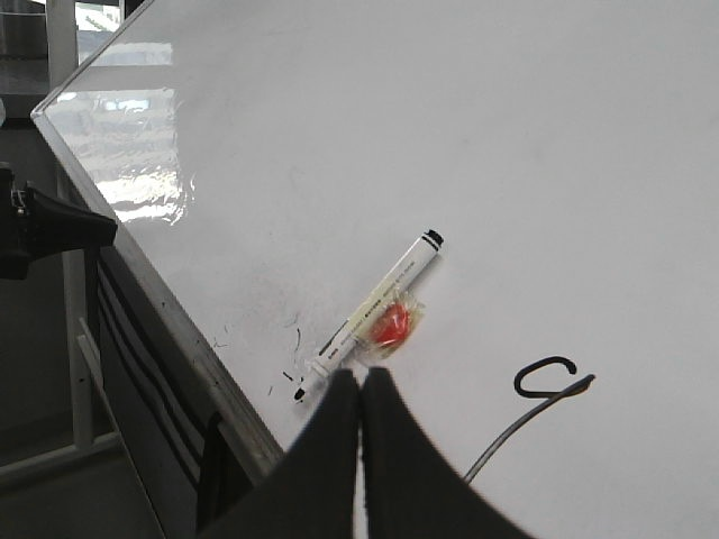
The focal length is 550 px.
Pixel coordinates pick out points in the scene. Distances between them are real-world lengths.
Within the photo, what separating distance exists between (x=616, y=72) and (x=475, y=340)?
20.2 cm

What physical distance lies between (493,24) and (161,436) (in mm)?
569

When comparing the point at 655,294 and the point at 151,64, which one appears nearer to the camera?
the point at 655,294

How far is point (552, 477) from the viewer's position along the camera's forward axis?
0.27 m

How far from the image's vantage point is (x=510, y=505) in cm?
27.4

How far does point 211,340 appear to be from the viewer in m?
0.42

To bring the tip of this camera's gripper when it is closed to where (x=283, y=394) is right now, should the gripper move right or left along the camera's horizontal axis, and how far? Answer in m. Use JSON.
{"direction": "left", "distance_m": 0.055}

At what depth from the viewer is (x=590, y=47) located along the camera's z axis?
1.260ft

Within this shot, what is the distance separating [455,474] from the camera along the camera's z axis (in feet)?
0.24

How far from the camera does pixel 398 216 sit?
400mm

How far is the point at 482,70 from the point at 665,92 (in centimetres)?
13.4

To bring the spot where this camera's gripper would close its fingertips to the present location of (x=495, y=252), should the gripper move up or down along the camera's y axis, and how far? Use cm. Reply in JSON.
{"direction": "up", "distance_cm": 3.5}

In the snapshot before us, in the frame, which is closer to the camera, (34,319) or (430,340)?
(430,340)

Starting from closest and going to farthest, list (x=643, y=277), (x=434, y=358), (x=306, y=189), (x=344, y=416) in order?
(x=344, y=416) → (x=643, y=277) → (x=434, y=358) → (x=306, y=189)

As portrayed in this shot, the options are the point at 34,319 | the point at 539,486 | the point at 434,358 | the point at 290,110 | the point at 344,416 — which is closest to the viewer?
the point at 344,416

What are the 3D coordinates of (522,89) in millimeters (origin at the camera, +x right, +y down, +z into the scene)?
(114, -121, 398)

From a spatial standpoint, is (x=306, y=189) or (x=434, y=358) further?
(x=306, y=189)

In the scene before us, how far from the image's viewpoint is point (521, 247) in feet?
1.11

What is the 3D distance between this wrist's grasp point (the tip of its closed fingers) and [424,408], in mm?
211

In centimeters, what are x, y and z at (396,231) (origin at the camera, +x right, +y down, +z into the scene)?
(2.3, -1.9, 39.3)

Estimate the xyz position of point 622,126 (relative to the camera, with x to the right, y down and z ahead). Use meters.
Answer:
(0.161, -0.082, 0.345)

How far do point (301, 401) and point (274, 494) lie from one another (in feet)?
0.98

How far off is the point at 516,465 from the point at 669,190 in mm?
175

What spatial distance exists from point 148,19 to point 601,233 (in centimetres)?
72.6

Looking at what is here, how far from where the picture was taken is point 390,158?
0.43 metres

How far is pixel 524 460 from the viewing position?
0.28 meters

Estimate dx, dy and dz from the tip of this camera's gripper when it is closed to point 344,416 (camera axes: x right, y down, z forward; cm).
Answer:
(-0.4, -0.6, -2.7)
